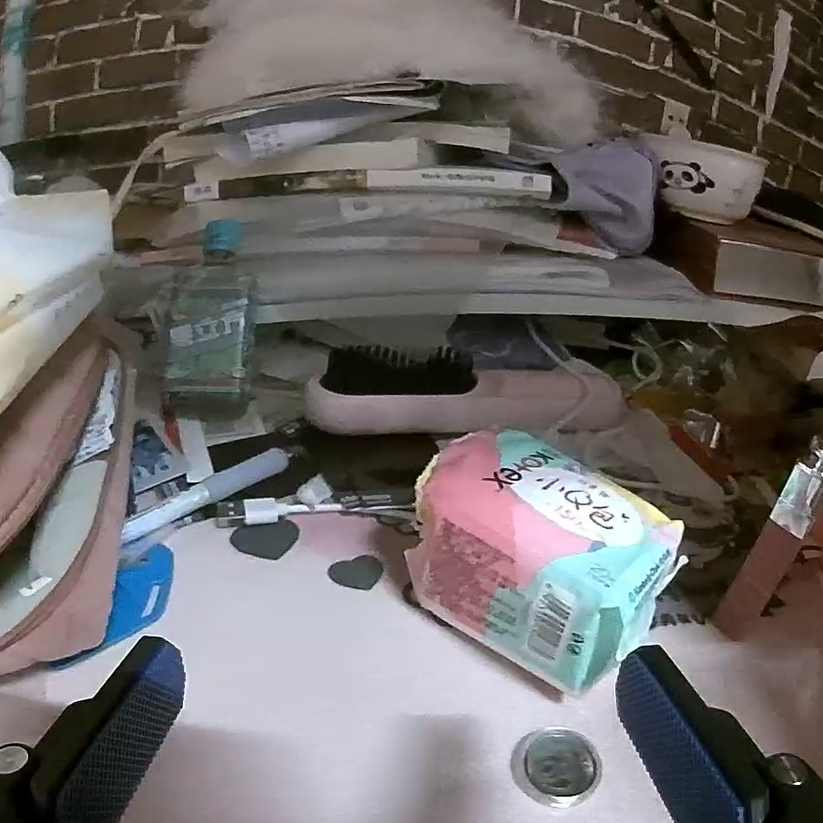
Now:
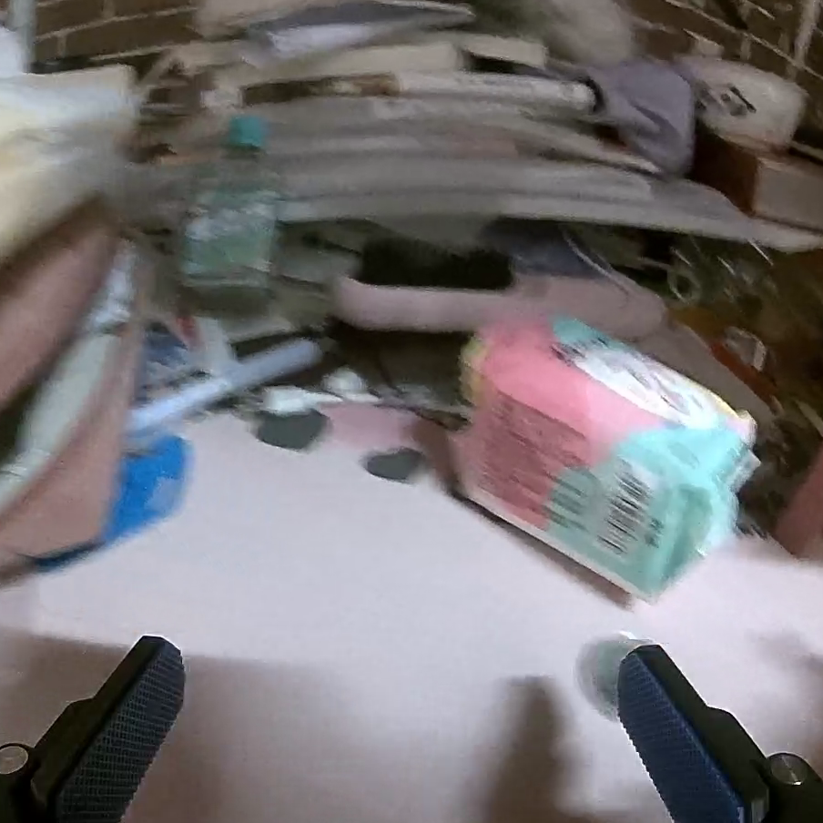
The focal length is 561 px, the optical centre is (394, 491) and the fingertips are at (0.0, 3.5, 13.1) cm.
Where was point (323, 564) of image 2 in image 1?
[290, 667]
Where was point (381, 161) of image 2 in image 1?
[350, 262]
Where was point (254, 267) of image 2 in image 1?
[231, 374]
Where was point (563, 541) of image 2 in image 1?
[501, 645]
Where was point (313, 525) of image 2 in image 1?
[282, 631]
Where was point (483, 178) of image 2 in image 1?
[446, 279]
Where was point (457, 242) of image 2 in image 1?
[420, 345]
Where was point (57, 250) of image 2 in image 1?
[52, 383]
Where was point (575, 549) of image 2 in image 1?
[511, 652]
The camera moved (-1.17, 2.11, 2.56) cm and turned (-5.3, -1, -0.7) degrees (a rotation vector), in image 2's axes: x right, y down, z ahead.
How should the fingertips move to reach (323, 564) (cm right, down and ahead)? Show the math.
Same point in image 1: (290, 667)
Lens distortion: too large to triangulate
Depth by eye: about 16.3 cm
Right of the camera = (x - centre x) * depth / focal length = (323 - 394) * 16.3 / 561 = -2.1 cm
Down from the camera = (y - centre y) * depth / focal length = (564 - 491) * 16.3 / 561 = 2.1 cm
From the fingertips = (right, down, depth) - fingertips = (-2.1, 2.1, 16.3) - (0.0, 3.5, 13.1) = (-2.1, -1.4, 3.2) cm
Between the fingers? no
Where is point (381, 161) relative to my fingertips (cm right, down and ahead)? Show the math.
Same point in image 1: (350, 262)
Lens distortion: too large to triangulate
Depth by eye: about 28.1 cm
Right of the camera: about -0.7 cm
Down from the camera: about -18.9 cm
From the fingertips = (right, down, depth) - fingertips = (-0.7, -18.9, 28.1) - (0.0, 3.5, 13.1) = (-0.7, -22.4, 15.0) cm
Between the fingers? no
